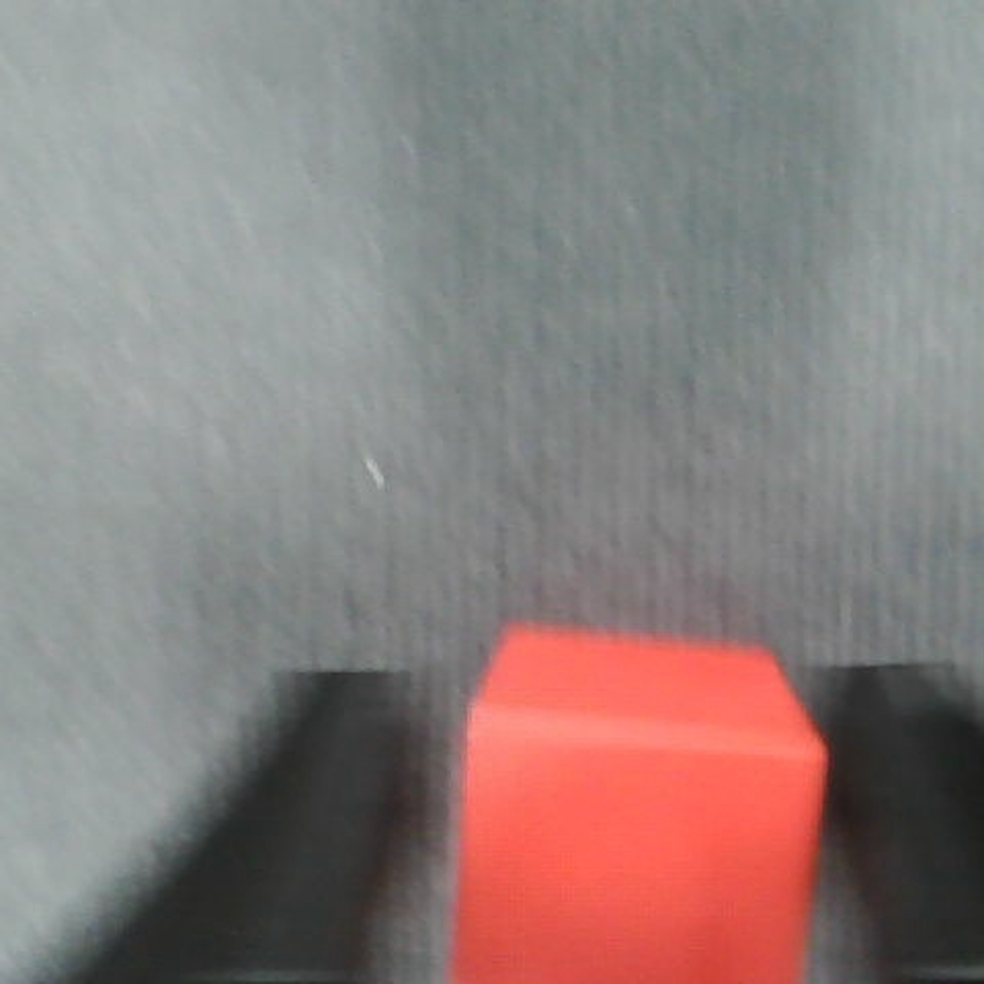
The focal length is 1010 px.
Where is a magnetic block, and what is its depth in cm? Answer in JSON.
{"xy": [644, 773], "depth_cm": 9.8}
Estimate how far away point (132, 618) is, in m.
0.134
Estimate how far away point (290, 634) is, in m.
0.134
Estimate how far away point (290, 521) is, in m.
0.133
